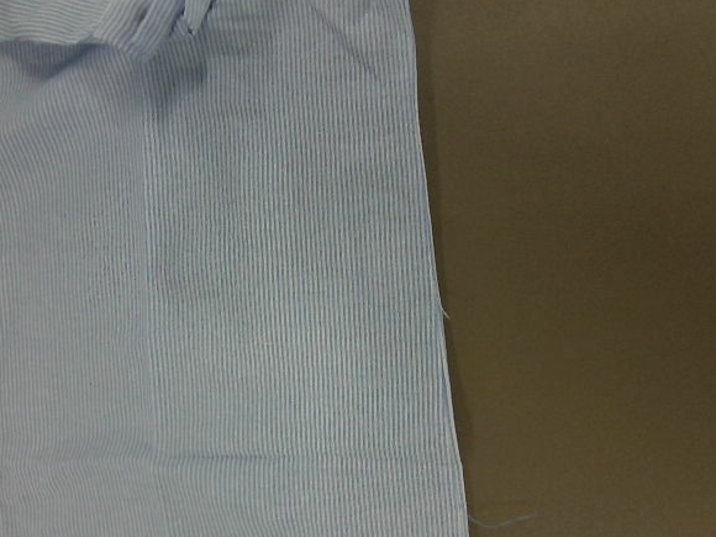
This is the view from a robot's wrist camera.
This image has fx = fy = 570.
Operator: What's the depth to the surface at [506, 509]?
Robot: approx. 27.1 centimeters
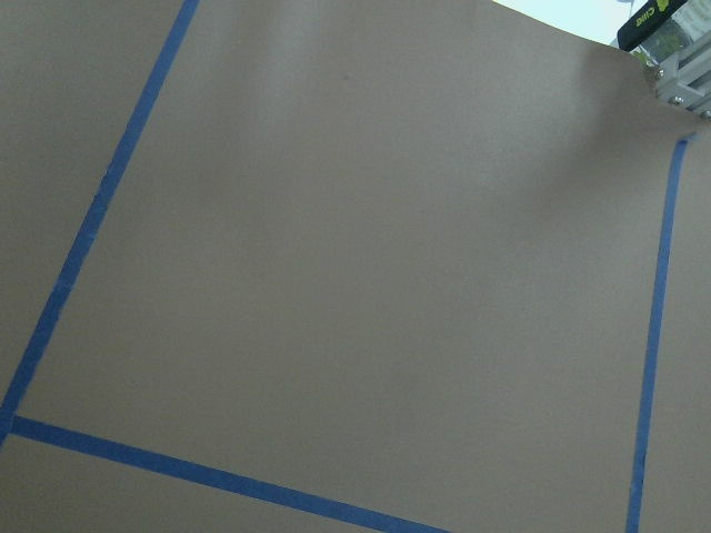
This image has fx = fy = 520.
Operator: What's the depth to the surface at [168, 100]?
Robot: approx. 34.5 centimeters
